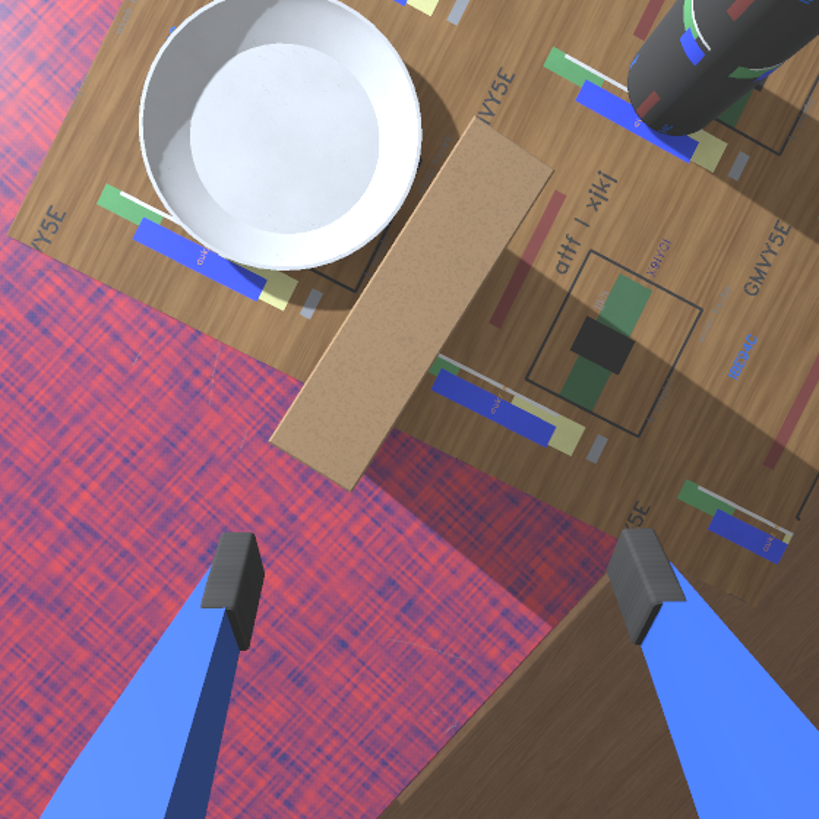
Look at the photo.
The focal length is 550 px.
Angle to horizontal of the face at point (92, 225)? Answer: 0°
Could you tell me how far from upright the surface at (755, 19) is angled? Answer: 0°
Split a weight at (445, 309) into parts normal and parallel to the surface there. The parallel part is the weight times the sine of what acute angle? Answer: 0°
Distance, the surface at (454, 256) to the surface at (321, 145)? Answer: 13 cm
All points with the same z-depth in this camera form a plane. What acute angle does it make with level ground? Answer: 4°
